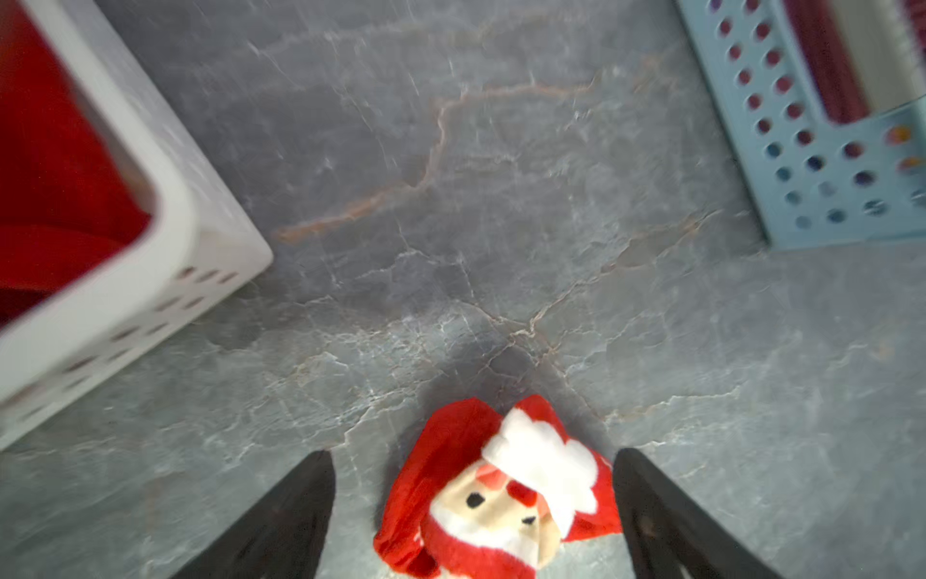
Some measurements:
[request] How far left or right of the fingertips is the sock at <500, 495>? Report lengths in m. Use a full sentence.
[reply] In the left-right direction, the sock at <500, 495> is displaced from the claw by 0.014 metres right.
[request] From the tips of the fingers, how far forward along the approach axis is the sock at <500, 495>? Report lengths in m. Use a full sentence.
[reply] The approach depth from the fingertips to the sock at <500, 495> is about 0.021 metres.
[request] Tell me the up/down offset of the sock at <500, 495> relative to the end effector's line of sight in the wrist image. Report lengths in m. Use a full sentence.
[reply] The tool-frame vertical offset from the gripper line to the sock at <500, 495> comes out to 0.045 metres down.
